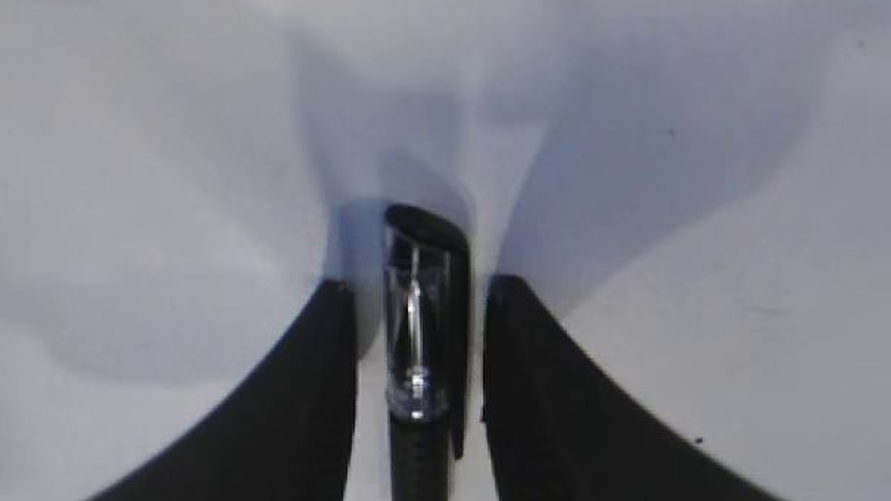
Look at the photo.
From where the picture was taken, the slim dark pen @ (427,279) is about 0.109 metres away.
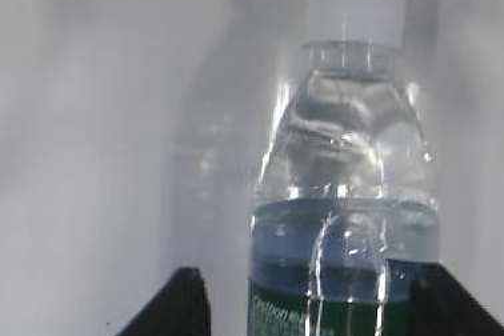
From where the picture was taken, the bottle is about 0.192 metres away.
